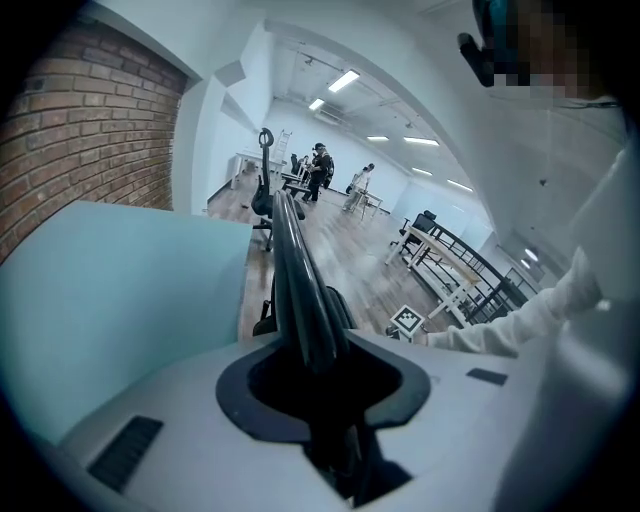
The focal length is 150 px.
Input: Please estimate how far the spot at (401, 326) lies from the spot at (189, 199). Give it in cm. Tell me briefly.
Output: Estimated: 168 centimetres.
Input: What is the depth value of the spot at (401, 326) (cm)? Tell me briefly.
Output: 32 centimetres from the camera.
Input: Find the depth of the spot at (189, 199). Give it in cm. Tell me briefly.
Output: Somewhere near 105 centimetres.
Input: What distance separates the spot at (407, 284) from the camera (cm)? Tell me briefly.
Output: About 223 centimetres.
